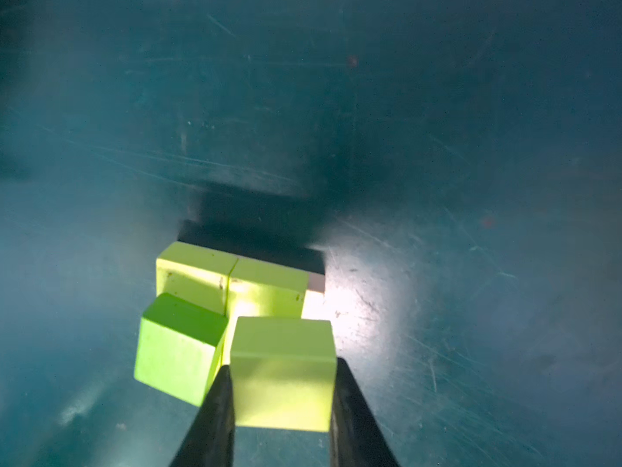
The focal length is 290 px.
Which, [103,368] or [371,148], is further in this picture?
[103,368]

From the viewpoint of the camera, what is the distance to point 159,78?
4.36 inches

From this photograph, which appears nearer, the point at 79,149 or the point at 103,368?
the point at 79,149

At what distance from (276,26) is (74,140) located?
10.6 cm

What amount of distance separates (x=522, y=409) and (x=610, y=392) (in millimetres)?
33

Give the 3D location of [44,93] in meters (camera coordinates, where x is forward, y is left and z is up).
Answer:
(0.115, 0.122, 0.060)

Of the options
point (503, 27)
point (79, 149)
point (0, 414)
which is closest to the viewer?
point (503, 27)

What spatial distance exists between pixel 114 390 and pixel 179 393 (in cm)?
11.3

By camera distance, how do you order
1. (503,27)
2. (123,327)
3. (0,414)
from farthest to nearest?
(0,414) → (123,327) → (503,27)

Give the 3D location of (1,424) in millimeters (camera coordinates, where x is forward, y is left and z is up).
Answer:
(209, 243, -141)

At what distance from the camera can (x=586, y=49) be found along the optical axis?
102 millimetres

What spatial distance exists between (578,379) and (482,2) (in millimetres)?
150

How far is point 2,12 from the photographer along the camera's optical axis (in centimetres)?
10.3

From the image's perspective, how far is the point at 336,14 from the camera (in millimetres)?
100

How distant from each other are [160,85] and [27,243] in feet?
0.399

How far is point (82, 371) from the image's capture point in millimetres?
179

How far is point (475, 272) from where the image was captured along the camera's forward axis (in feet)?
0.438

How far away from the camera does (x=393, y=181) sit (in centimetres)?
12.1

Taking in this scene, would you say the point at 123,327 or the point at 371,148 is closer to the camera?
the point at 371,148

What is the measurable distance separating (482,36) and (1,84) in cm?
20.1

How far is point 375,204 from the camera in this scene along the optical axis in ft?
0.411

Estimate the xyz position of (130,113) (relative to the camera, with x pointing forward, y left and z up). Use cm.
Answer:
(11.7, 7.9, 4.9)

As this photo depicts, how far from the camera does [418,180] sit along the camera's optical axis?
0.121 m
